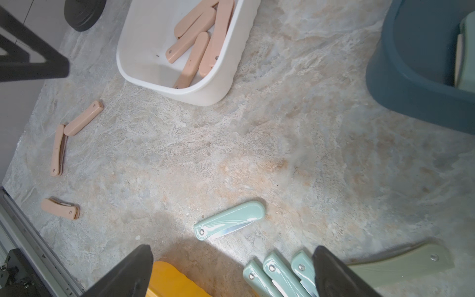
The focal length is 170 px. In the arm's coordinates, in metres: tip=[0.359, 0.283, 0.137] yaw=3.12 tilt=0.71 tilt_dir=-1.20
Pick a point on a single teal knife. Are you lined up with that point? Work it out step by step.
Single teal knife: pixel (228, 220)
Spot straight below the gripper: (261, 218)
Error right in the image ≈ -0.042 m
Error up in the image ≈ -0.005 m
Image right, in the arm's axes = (cos(yaw), sin(yaw)) = (cos(3.12), sin(3.12)) = (-1.000, 0.022)
Image up, in the arm's axes = (-sin(yaw), cos(yaw)) = (-0.022, -1.000)
Move = error right · image right + error up · image up = -0.042 · (-1.000, 0.022) + (-0.005) · (-0.022, -1.000) = (0.042, 0.004) m
Target = tip + move = (0.359, 0.283) + (0.042, 0.004) = (0.401, 0.287) m
Length of the move = √(0.042² + 0.004²) = 0.042 m
Lined up (within 0.02 m)? 0.042 ≥ 0.02, so no
